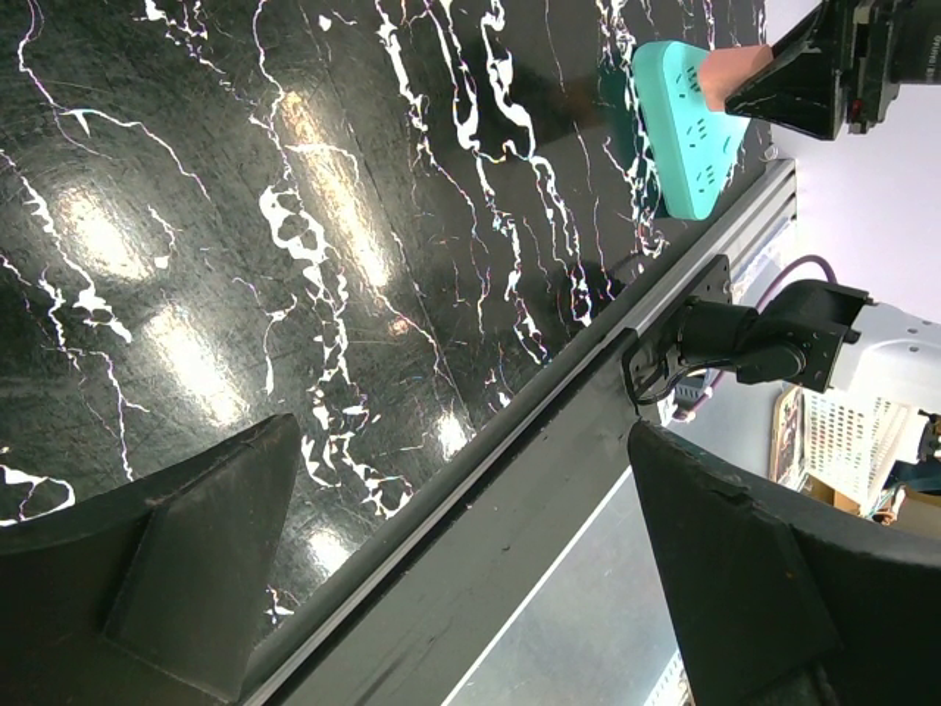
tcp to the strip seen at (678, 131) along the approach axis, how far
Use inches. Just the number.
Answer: 13.7
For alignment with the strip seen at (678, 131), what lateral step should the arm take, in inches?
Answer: right by 6.4
